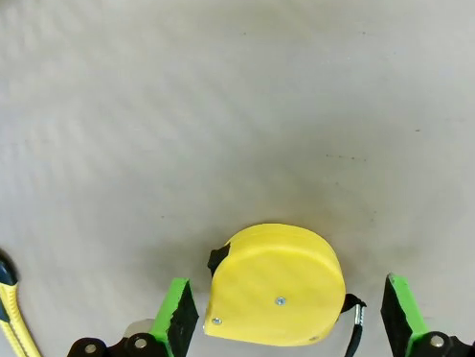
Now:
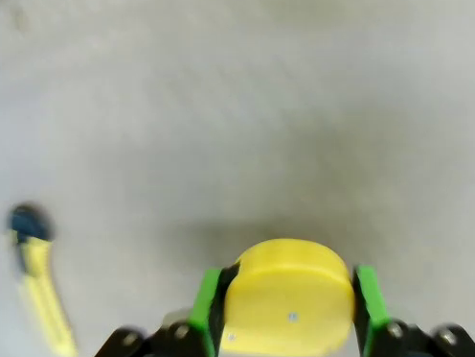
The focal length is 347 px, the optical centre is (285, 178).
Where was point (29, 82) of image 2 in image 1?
out of view
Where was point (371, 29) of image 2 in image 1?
[308, 30]
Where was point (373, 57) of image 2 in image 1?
[314, 61]
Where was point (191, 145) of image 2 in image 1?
[131, 177]
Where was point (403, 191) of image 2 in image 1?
[366, 205]
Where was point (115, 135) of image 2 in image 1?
[57, 173]
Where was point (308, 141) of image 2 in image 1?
[253, 161]
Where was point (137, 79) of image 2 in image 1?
[70, 113]
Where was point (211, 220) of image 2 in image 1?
[163, 253]
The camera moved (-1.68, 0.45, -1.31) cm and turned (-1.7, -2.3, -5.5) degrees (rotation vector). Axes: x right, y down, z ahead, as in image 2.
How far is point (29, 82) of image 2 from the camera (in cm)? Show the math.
In image 1: out of view, so can't triangulate
Depth by eye ~ 14.1 cm
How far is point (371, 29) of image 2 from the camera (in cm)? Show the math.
In image 1: (308, 30)
Lens distortion: too large to triangulate
Depth by eye ~ 13.0 cm
